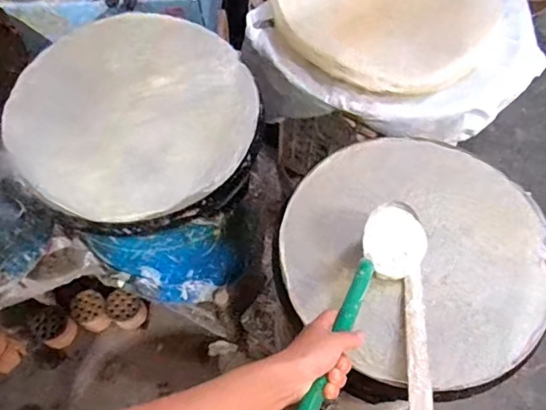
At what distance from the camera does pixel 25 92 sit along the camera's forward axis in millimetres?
743

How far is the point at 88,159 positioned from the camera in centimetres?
69.7

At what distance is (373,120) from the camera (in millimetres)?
778

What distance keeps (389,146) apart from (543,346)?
104.5 centimetres

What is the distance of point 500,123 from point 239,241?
120.4 centimetres

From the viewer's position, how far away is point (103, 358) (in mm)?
1324

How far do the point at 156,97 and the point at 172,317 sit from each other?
78.5 centimetres

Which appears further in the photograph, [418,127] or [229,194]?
[418,127]

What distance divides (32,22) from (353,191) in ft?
2.094

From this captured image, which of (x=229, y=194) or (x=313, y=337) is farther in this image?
(x=229, y=194)

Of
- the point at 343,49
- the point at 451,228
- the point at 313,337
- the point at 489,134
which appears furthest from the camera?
the point at 489,134

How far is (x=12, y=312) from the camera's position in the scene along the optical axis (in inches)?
49.13

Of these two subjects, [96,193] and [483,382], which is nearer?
[483,382]

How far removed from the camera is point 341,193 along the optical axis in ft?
2.243

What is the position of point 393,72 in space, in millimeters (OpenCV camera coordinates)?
(182, -193, 772)

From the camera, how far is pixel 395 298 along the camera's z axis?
24.29 inches

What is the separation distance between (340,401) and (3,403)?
0.992 meters

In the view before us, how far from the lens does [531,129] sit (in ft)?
5.534

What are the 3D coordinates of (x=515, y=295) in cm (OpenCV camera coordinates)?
(31.9, 12.0, 62.8)

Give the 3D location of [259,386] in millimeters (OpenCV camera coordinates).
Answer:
(-12, 162, 418)

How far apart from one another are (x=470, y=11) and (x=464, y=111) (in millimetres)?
162

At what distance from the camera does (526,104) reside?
5.683 feet

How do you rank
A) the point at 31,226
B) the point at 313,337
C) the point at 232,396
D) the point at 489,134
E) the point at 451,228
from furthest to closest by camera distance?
the point at 489,134, the point at 31,226, the point at 451,228, the point at 313,337, the point at 232,396
